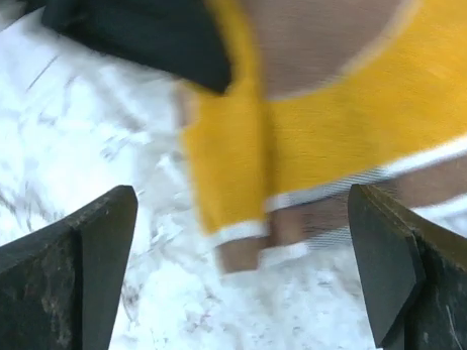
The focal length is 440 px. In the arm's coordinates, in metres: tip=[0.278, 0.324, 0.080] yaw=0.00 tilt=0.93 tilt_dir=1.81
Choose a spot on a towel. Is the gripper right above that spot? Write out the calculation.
Towel: at (454, 34)
Spot straight below the gripper: (290, 179)
Error right in the picture ≈ 0.076 m
Error up in the picture ≈ 0.065 m
Picture right, in the arm's axes = (cos(yaw), sin(yaw)) = (cos(0.00), sin(0.00)) = (1.000, 0.000)
Picture up, in the arm's axes = (-sin(yaw), cos(yaw)) = (0.000, 1.000)
Move = error right × picture right + error up × picture up = 0.076 × (1.000, 0.000) + 0.065 × (0.000, 1.000) = (0.076, 0.065) m
Target = tip + move = (0.278, 0.324) + (0.076, 0.065) = (0.354, 0.389) m
Length of the move = √(0.076² + 0.065²) = 0.100 m
Lined up (within 0.02 m)? 0.100 ≥ 0.02, so no
